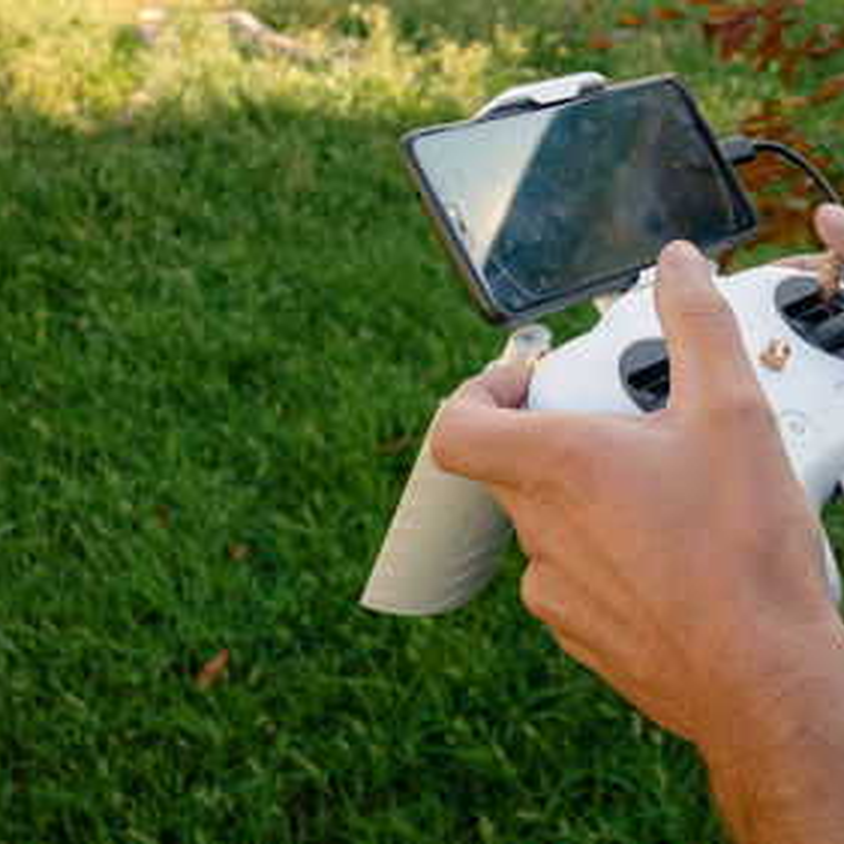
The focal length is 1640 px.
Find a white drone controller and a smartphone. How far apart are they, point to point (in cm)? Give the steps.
White drone controller: at (812, 400), depth ~ 59.1 cm
Smartphone: at (575, 193), depth ~ 67.7 cm
Difference across the image ~ 12.4 cm
Depth difference = 67.7 - 59.1 = 8.6 cm
Straight-line distance = sqrt(difference across the image**2 + depth difference**2) = sqrt(12.4**2 + 8.6**2) = 15.1 cm
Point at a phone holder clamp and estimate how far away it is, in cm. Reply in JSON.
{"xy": [545, 91], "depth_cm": 66.4}
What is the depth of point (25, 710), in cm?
96.6
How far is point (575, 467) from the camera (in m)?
0.530
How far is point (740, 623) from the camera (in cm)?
48.5
